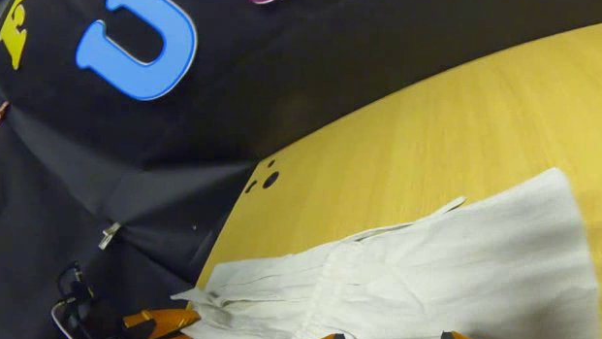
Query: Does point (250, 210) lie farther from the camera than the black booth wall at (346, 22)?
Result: yes
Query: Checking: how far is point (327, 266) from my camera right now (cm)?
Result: It's roughly 35.1 centimeters from the lens.
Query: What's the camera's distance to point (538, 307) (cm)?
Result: Maybe 14.9 centimeters.
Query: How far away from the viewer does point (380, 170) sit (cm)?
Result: It's 47.0 centimeters away.
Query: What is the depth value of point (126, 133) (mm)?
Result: Point (126, 133) sits about 744 millimeters away.
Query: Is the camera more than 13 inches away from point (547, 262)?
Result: no
